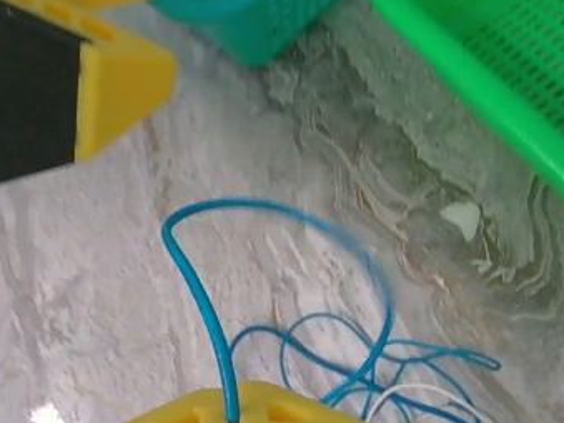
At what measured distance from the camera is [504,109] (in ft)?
0.865

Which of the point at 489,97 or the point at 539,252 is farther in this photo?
the point at 539,252

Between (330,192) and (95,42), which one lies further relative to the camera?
(330,192)

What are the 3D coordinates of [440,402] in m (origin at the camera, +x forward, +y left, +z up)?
(0.319, -0.074, -0.089)

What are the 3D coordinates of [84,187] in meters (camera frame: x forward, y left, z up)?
(0.403, 0.126, 0.015)

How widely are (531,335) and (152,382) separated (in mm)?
192

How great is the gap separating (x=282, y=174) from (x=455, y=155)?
97 mm

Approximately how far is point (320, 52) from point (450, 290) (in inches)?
6.60

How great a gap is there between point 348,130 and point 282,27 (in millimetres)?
73

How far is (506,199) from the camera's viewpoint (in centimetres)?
35.1

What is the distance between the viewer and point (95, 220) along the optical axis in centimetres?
39.2

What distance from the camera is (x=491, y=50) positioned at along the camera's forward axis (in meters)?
0.382

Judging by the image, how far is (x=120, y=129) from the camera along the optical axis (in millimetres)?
181

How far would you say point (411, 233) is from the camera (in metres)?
0.353

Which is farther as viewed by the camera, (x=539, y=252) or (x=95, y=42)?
(x=539, y=252)

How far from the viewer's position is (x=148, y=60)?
0.178 m

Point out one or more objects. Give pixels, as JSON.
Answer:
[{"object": "blue cable", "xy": [198, 272]}]

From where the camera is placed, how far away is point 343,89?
0.395 metres
